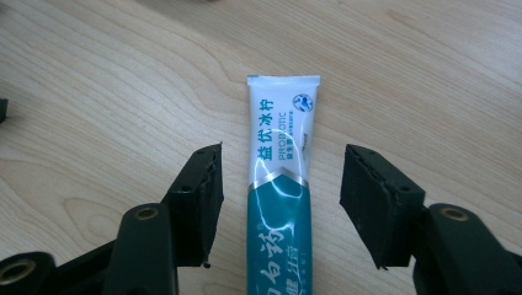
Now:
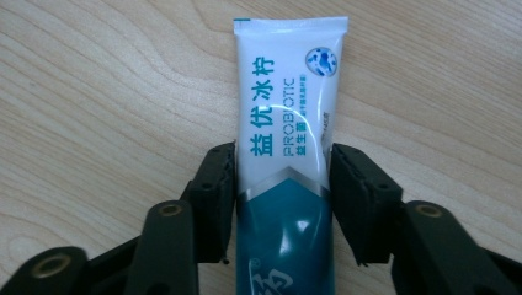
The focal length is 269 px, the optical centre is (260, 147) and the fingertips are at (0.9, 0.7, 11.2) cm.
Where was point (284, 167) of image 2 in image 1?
[279, 167]
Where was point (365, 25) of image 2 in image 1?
[333, 80]
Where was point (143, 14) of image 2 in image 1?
[187, 70]
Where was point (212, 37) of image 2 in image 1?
[232, 86]
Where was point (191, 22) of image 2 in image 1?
[218, 76]
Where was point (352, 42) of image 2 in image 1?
[325, 91]
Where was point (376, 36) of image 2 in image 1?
[340, 87]
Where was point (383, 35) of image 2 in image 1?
[345, 86]
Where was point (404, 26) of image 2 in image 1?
[359, 81]
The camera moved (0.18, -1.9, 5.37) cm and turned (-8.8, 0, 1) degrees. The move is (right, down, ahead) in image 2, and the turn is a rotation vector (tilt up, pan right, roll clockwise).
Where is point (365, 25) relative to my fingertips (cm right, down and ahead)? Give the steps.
Match in image 1: (333, 80)
Lens distortion: small
With the camera's turn undone = (333, 80) rotated by (8.8, 0, -1) degrees = (335, 33)
Shift in x = 335 - 365 = -30 px
Pixels from centre = 335 - 260 = 75 px
Depth = (focal length × move right - pixels from centre × move ahead) / shift = (269 × 0.18 - 75 × 5.37) / (-30) = (48.42 - 402.75) / (-30) = -354.33 / (-30) = 11.8 cm
Right of the camera = (x - centre x) × depth / focal length = (365 - 260) × 11.8 / 269 = 4.6 cm
Down from the camera = (y - centre y) × depth / focal length = (25 - 147) × 11.8 / 269 = -5.4 cm
From the fingertips = (right, down, depth) - fingertips = (4.6, -5.4, 11.8) - (0.9, 0.7, 11.2) = (3.7, -6.1, 0.6) cm
Is that point where the fingertips would close? no
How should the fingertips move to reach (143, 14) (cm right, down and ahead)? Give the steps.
Match in image 1: (187, 70)
Lens distortion: small
With the camera's turn undone = (187, 70) rotated by (8.8, 0, -1) degrees = (181, 24)
Shift in x = 181 - 143 = 38 px
Pixels from centre = 181 - 260 = -79 px
Depth = (focal length × move right - pixels from centre × move ahead) / shift = (269 × 0.18 - (-79) × 5.37) / 38 = (48.42 - (-424.23)) / 38 = 472.65 / 38 = 12.4 cm
Right of the camera = (x - centre x) × depth / focal length = (143 - 260) × 12.4 / 269 = -5.4 cm
Down from the camera = (y - centre y) × depth / focal length = (14 - 147) × 12.4 / 269 = -6.1 cm
From the fingertips = (right, down, depth) - fingertips = (-5.4, -6.1, 12.4) - (0.9, 0.7, 11.2) = (-6.3, -6.8, 1.2) cm
Is that point where the fingertips would close? no
